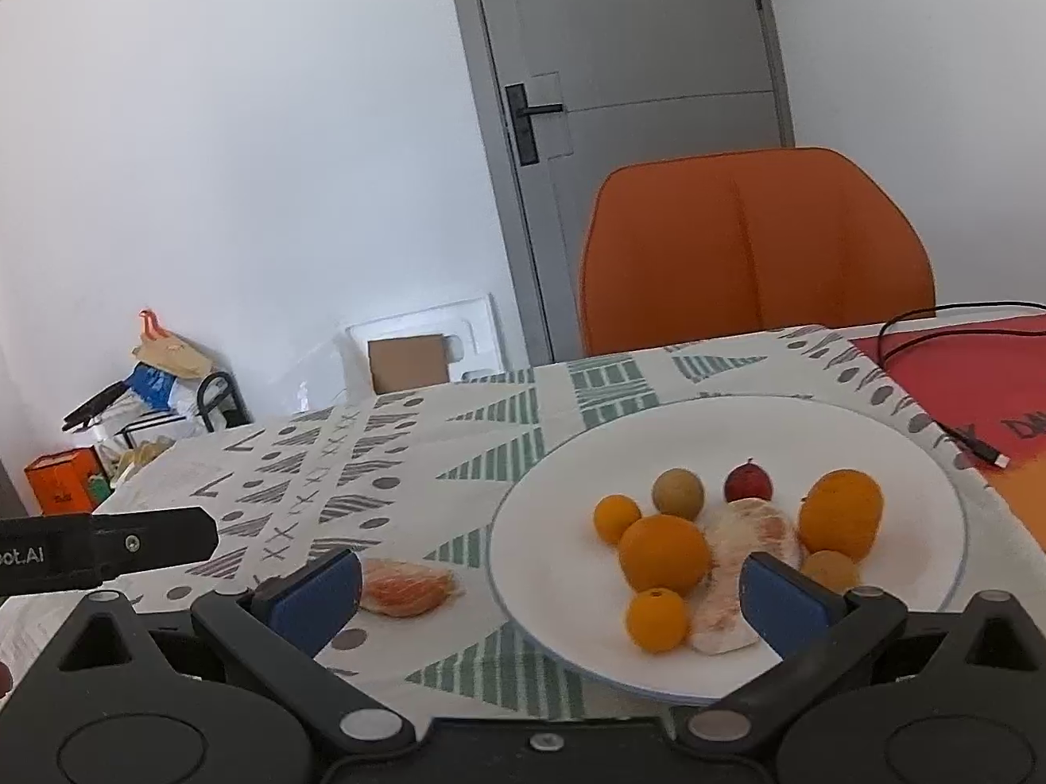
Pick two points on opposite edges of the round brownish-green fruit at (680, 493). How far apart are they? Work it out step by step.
Real size ≈ 2.6 cm
Opposite edges: (653, 486), (704, 499)
Apparent size = √((704 − 653)² + (499 − 486)²) = 53 px
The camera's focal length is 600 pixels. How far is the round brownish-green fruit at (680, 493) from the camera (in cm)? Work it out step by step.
Distance from the camera = focal length × real size / apparent size = 600 × 2.6 / 53 = 29.4 cm
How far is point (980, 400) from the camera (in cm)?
33.5
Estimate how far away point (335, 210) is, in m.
1.578
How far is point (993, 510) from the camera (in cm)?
21.6
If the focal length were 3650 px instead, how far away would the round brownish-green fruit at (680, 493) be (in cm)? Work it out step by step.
Distance from the camera = focal length × real size / apparent size = 3650 × 2.6 / 53 = 179.1 cm
